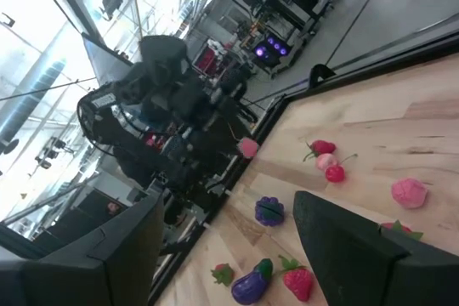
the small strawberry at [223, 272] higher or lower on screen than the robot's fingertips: Lower
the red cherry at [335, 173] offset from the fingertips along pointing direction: 0.249 m
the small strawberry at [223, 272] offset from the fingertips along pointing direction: 0.279 m
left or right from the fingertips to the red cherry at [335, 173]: Right
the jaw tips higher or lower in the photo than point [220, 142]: Lower
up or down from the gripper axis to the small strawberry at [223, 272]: Down
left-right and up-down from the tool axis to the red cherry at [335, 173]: Right 0.169 m and down 0.102 m
